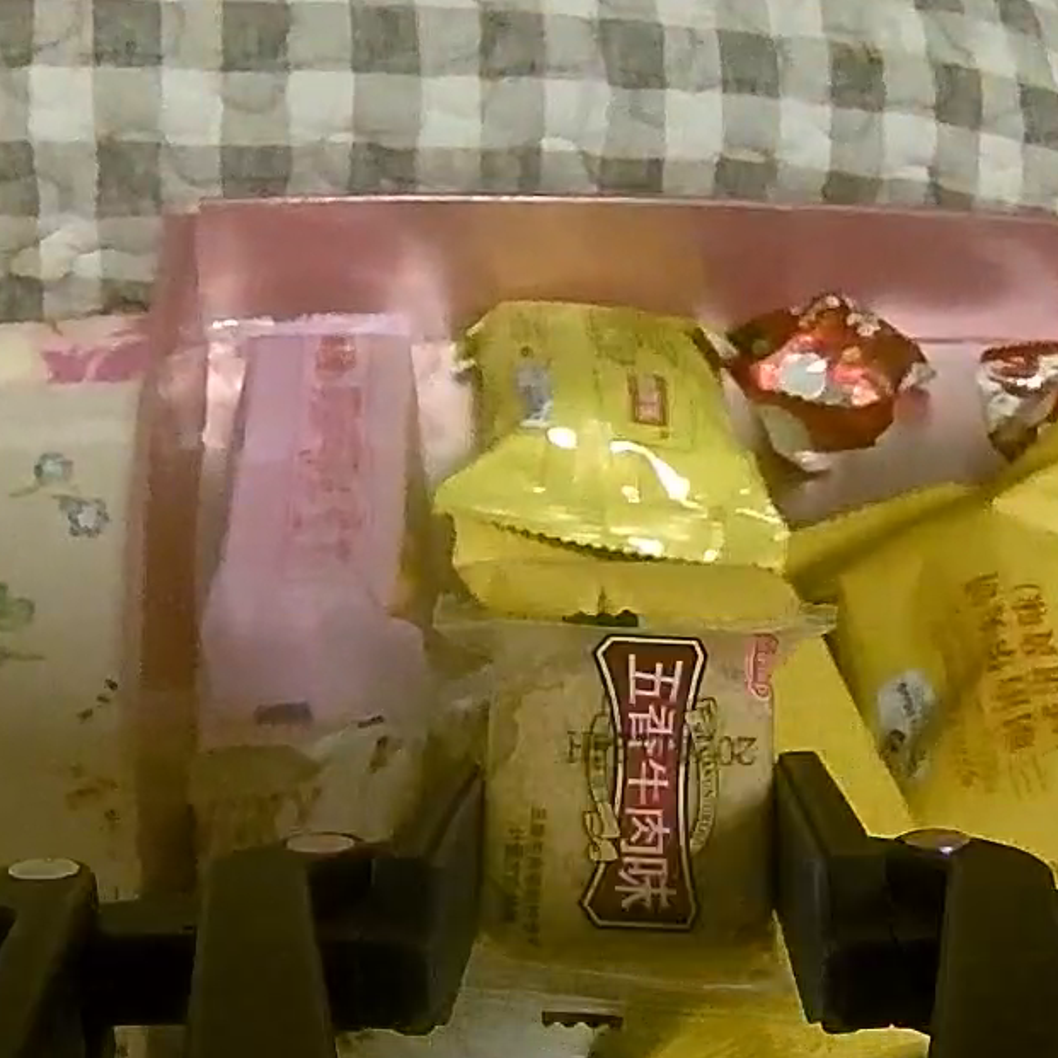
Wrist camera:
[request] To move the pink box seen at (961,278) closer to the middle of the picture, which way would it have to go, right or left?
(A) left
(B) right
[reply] (A)
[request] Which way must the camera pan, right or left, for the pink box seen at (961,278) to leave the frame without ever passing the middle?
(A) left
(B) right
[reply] (A)
